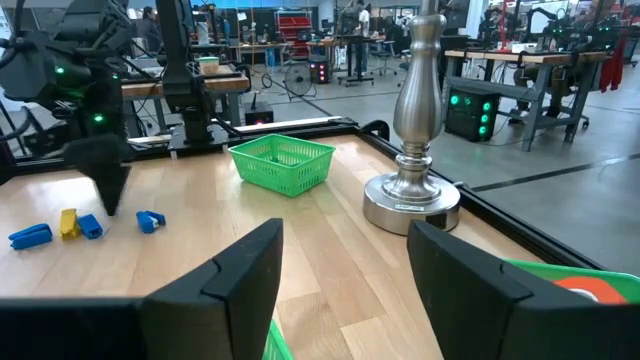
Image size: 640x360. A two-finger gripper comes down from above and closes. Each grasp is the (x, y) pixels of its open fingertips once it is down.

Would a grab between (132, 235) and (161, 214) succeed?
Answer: Yes

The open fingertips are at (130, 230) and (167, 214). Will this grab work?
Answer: Yes

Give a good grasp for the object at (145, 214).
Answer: [[133, 238], [164, 212]]

